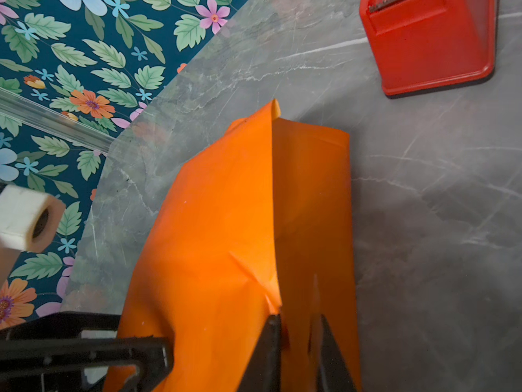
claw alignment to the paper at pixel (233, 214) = 2.7 cm left; 1.5 cm up.
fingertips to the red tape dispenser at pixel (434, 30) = 7.0 cm right; 8.9 cm up; 8.2 cm forward.
